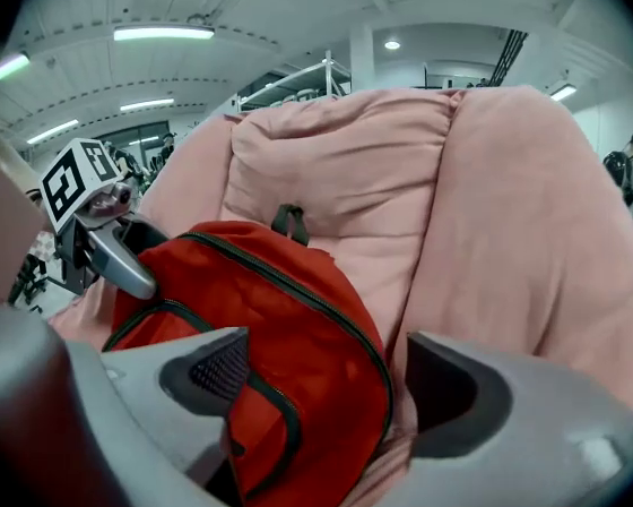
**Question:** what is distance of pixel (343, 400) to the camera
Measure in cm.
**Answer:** Close to 12.5 cm.

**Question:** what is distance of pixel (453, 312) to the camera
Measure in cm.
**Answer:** Close to 9.6 cm.

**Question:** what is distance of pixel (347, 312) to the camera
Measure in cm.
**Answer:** Close to 14.5 cm.

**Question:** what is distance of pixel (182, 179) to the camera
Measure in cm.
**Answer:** Close to 28.1 cm.

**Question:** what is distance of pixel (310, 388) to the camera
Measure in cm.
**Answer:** Close to 12.9 cm.

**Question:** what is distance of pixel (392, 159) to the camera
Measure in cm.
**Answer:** Close to 17.5 cm.

